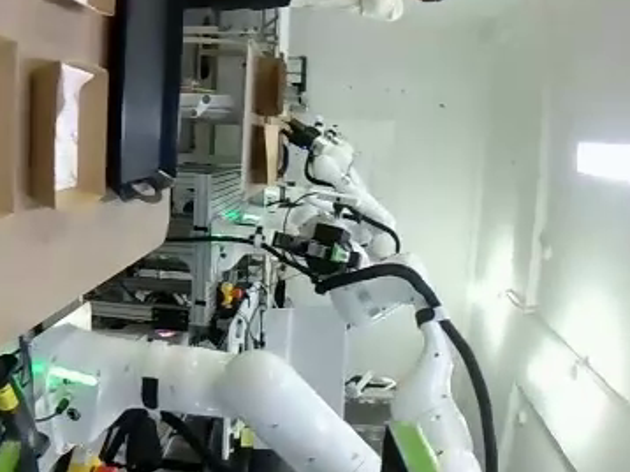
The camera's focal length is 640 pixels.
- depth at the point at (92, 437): 0.98 m.
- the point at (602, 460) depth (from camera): 2.84 m.
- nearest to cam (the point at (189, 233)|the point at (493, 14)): The point at (189, 233).
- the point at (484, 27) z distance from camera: 4.41 m.
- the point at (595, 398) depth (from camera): 3.00 m.
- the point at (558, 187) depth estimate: 3.64 m.
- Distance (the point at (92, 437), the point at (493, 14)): 4.23 m.
